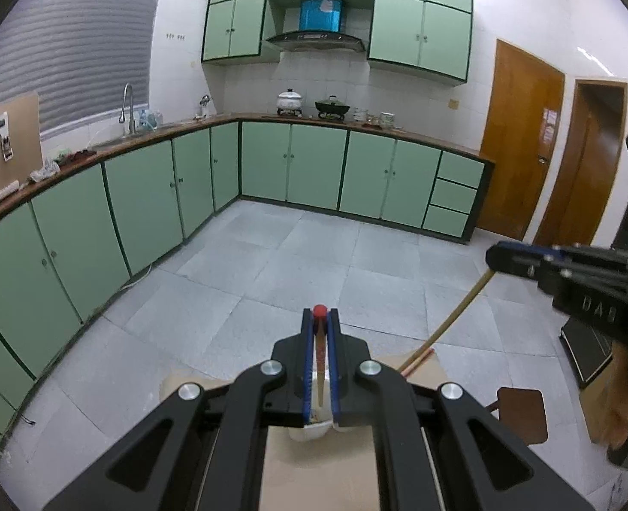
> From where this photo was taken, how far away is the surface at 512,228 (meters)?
2.32
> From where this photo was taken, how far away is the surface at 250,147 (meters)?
2.13
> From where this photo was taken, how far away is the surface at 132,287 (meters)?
1.28
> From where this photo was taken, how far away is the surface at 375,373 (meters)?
0.07
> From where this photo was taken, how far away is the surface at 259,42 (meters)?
1.68
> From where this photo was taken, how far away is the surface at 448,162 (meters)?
1.75
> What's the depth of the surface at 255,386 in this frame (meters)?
0.07
